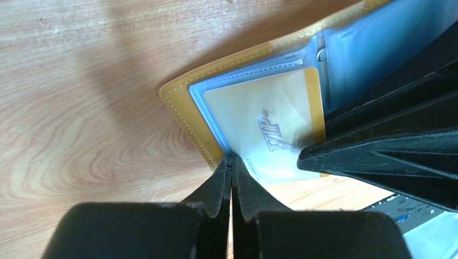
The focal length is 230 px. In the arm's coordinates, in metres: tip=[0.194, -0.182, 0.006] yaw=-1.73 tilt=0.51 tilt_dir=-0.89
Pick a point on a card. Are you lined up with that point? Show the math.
Card: pixel (266, 109)
Where the gripper would land: (228, 155)
Error right in the image ≈ 0.012 m
Error up in the image ≈ 0.041 m
Image right, in the arm's axes = (cos(yaw), sin(yaw)) = (cos(-1.73), sin(-1.73)) = (-0.159, -0.987)
Image up, in the arm's axes = (-sin(yaw), cos(yaw)) = (0.987, -0.159)
Move = error right × image right + error up × image up = 0.012 × (-0.159, -0.987) + 0.041 × (0.987, -0.159) = (0.039, -0.018) m
Goal = tip + move = (0.194, -0.182) + (0.039, -0.018) = (0.233, -0.200) m
Length of the move = √(0.039² + (-0.018)²) = 0.043 m
Lined up (within 0.02 m)? 0.043 ≥ 0.02, so no
